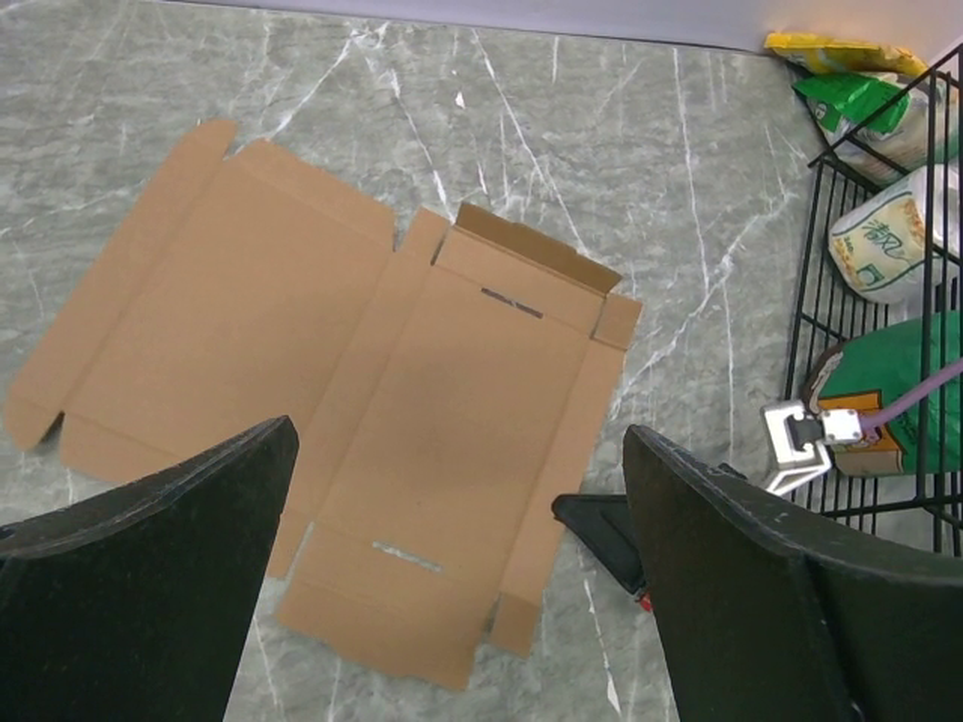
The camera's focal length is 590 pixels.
The side-to-side move that centers the gripper on the green printed package located at <870, 369> is 30.4 centimeters right.
The approach depth from the fingertips to the green printed package located at <870, 369> is about 20.5 centimeters.
